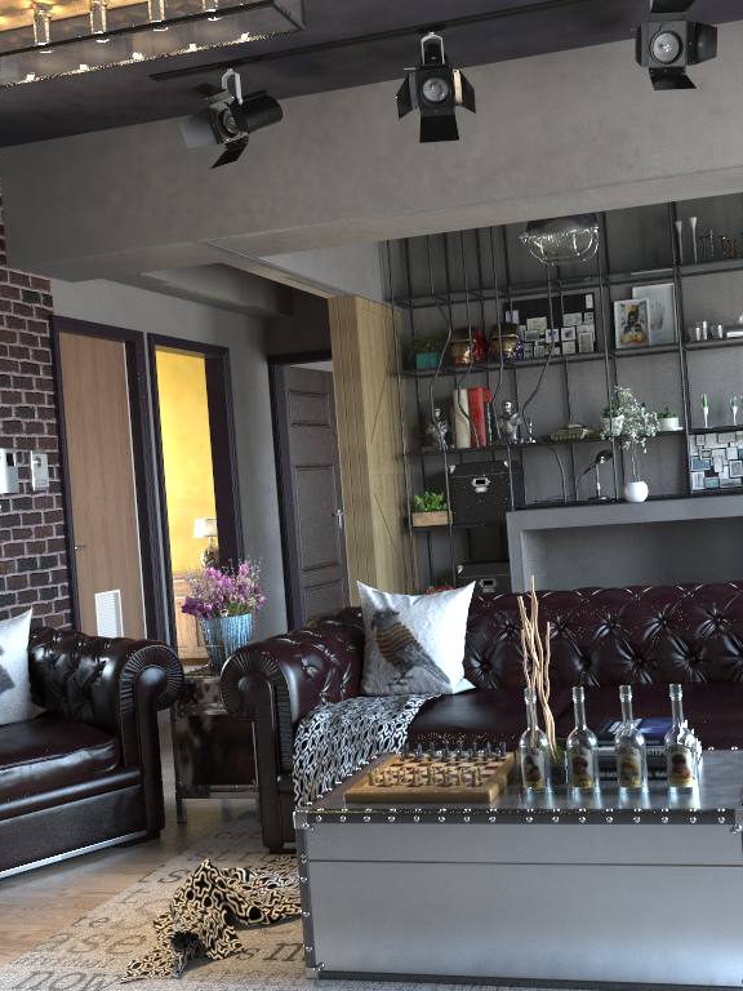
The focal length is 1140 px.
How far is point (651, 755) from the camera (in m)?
3.319
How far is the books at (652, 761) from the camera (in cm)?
334.4
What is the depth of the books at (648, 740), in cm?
334.4
